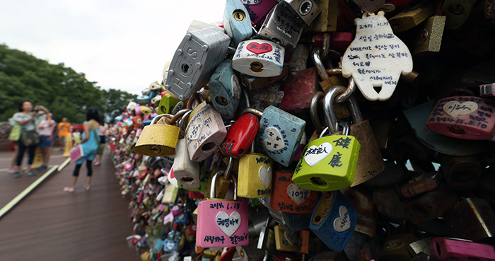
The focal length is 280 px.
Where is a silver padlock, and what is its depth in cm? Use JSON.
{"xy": [196, 61], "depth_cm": 20.6}
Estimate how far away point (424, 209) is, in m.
0.227
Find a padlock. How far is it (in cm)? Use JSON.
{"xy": [328, 155], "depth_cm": 17.7}
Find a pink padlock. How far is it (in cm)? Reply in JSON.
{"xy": [222, 220], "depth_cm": 23.0}
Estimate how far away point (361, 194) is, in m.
0.257
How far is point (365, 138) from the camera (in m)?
0.210
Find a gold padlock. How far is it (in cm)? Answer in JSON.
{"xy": [160, 136], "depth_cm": 23.7}
